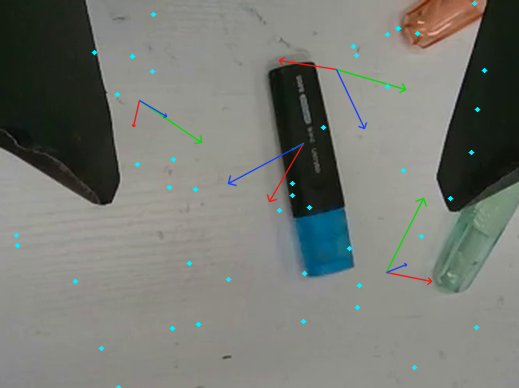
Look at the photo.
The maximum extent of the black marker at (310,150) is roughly 10 cm.
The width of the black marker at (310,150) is 3 cm.
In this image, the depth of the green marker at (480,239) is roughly 33 cm.
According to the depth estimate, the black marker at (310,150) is 30 cm from the camera.
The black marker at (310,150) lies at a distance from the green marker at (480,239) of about 11 cm.
